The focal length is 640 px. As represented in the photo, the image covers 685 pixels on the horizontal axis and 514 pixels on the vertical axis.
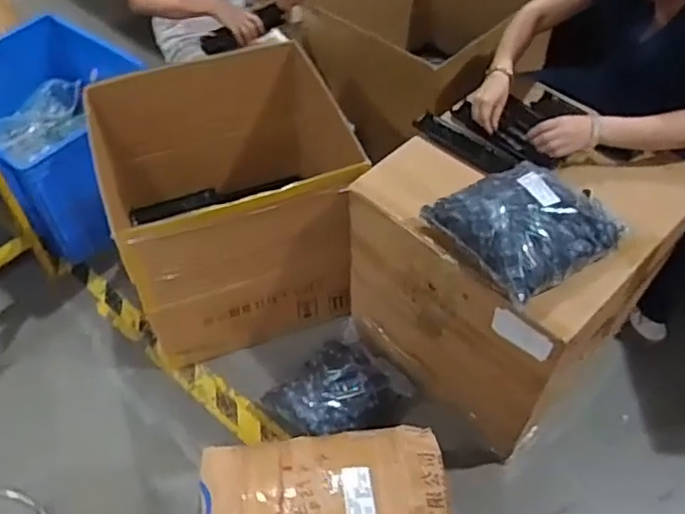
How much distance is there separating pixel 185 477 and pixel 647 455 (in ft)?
3.451

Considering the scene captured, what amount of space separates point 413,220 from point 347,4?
4.703 feet

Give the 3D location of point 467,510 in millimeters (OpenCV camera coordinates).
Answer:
(279, 567, 1449)

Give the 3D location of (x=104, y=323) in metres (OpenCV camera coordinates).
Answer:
(-0.650, 0.180, 1.736)

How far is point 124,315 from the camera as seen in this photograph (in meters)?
1.762

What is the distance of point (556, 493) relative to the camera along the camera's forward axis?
4.740ft

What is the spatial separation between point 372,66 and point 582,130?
0.660 metres

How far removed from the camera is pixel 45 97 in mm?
2006

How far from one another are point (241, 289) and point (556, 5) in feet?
3.150

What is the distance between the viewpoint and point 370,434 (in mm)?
1247

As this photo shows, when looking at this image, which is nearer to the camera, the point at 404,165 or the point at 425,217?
the point at 425,217

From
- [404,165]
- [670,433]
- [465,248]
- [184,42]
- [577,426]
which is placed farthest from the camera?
[184,42]

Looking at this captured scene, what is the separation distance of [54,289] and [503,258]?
1.299m

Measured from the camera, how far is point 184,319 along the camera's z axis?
154.2 centimetres

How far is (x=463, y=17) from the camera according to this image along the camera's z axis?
2102mm

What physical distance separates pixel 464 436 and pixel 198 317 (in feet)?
2.285

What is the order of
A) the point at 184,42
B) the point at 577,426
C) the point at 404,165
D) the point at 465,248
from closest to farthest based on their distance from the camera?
1. the point at 465,248
2. the point at 404,165
3. the point at 577,426
4. the point at 184,42

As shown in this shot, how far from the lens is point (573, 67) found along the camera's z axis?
186.7cm

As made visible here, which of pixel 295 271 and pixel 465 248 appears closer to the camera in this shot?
pixel 465 248

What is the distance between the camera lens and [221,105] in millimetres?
1797

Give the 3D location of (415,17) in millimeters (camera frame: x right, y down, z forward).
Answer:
(254, -835, 2251)

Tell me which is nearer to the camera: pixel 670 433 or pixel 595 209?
pixel 595 209

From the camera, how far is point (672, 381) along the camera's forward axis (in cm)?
163.2
